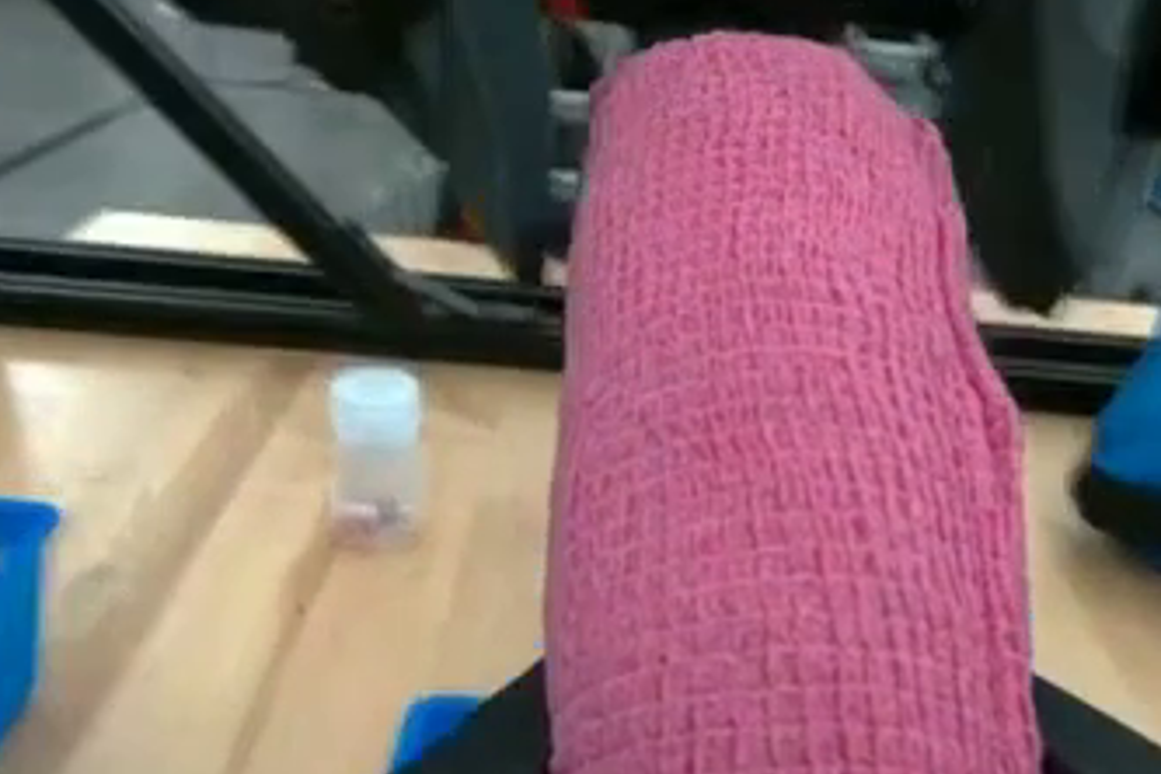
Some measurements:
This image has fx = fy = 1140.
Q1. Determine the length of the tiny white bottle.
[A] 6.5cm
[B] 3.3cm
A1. [A] 6.5cm

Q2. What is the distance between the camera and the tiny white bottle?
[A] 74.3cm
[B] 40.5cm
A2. [B] 40.5cm

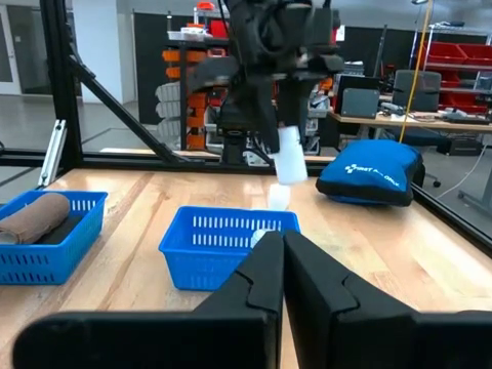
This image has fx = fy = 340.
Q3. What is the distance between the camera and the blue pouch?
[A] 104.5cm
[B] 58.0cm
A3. [B] 58.0cm

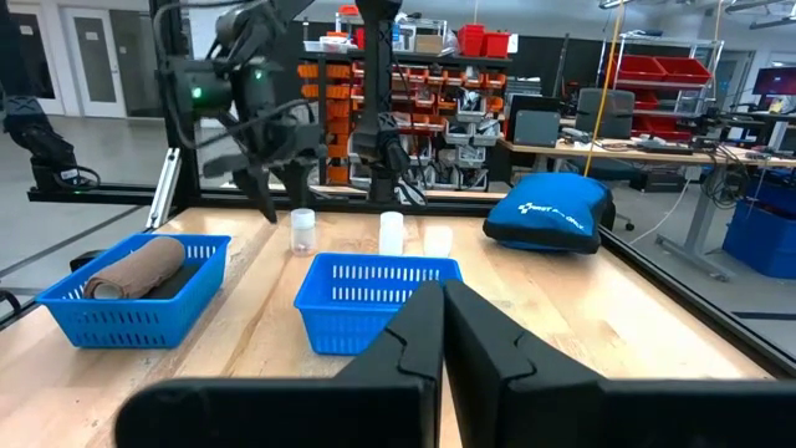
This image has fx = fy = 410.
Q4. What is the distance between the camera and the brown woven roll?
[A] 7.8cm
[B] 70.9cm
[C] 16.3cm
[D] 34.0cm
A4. [D] 34.0cm

